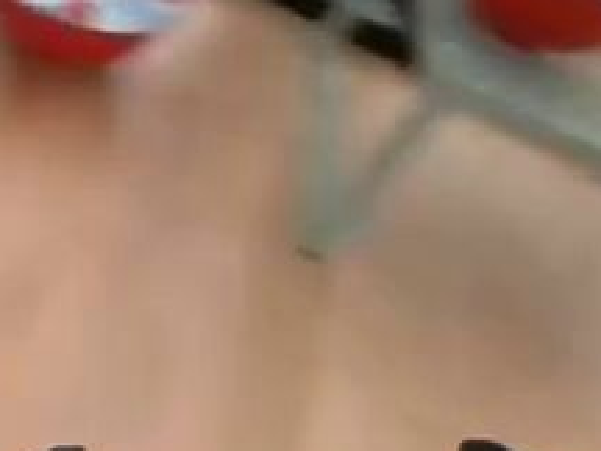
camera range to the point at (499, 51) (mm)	458
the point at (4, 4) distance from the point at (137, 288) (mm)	165
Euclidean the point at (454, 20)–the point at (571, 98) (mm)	67
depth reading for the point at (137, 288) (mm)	431
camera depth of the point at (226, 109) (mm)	556
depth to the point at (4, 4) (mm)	461
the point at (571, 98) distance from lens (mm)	460
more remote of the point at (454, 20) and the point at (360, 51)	point at (360, 51)
